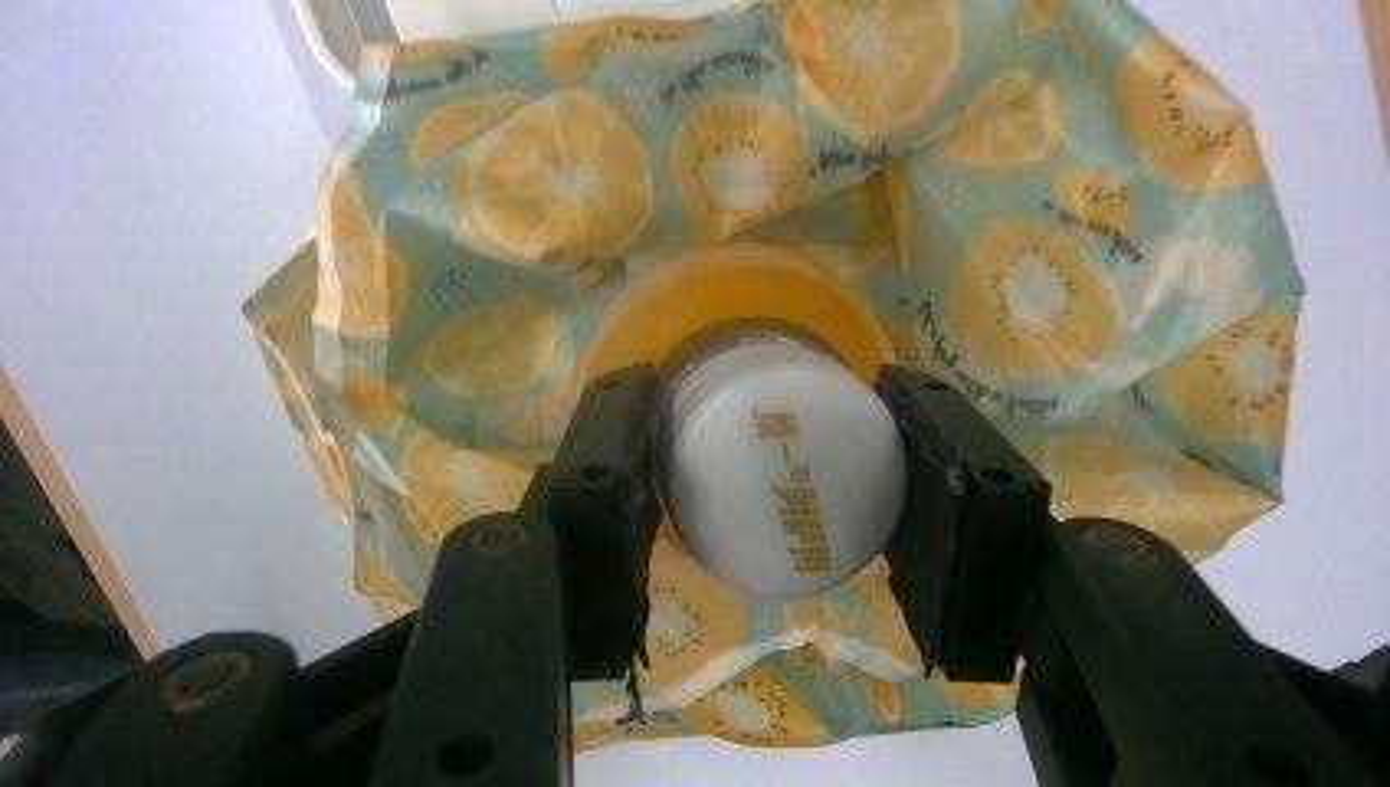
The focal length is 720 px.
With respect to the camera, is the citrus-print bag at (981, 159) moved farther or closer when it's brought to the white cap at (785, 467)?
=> closer
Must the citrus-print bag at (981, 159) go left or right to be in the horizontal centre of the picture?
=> left
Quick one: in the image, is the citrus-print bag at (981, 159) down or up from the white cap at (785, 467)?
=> up
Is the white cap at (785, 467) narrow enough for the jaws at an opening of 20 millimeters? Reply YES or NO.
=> NO
